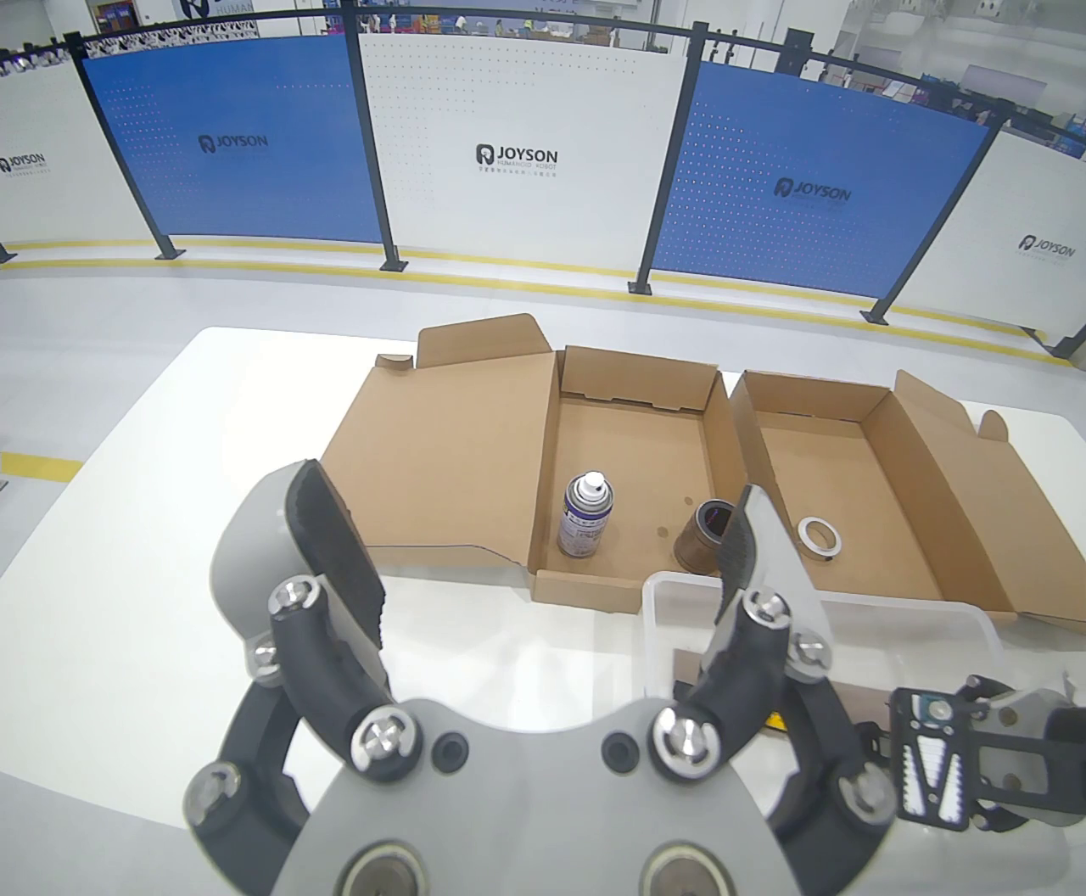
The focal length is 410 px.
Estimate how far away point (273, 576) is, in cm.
8.4
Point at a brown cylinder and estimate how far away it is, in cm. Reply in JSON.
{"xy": [704, 534], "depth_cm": 37.4}
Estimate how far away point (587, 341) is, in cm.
202.7
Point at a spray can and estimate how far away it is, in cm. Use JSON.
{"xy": [585, 517], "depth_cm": 35.8}
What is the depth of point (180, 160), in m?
2.022
